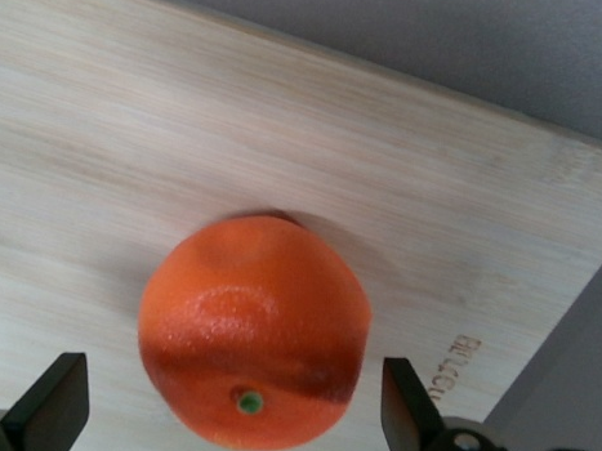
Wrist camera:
How much should the hand move in the plane at right angles to the fingers to point right at the wooden cutting board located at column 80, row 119?
53 mm to the left; 87 mm up.
In gripper-forward terms, how far away is the wooden cutting board from the tips?
~13 mm.
What does the arm have to do, in the gripper's frame, to bring its fingertips to the orange?
7 mm to the right; 31 mm up; 24 mm back.
